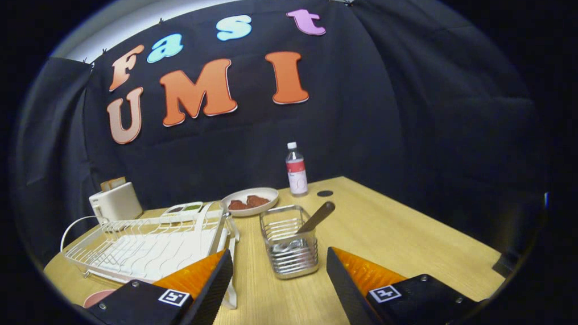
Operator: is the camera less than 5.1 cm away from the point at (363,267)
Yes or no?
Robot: no
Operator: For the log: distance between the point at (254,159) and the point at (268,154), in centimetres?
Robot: 6.6 cm
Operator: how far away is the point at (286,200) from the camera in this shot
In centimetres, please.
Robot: 57.7 cm
